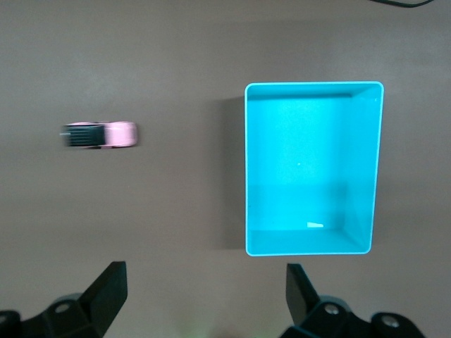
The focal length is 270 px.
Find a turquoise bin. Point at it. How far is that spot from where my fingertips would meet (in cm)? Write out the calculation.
Where the fingertips would meet: at (209, 269), depth ≈ 16.4 cm
Turquoise bin: at (313, 132), depth ≈ 57.1 cm
Ahead = object depth - fingertip depth = 57.1 - 16.4 = 40.7 cm
Right of the fingertips ≈ 19.3 cm
Down from the fingertips ≈ -14.0 cm
Distance = sqrt(ahead^2 + right^2 + down^2) = sqrt(40.7^2 + 19.3^2 + (-14.0)^2) = 47.2 cm
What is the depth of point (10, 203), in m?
0.604
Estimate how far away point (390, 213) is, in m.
0.597
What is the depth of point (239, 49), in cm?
54.9
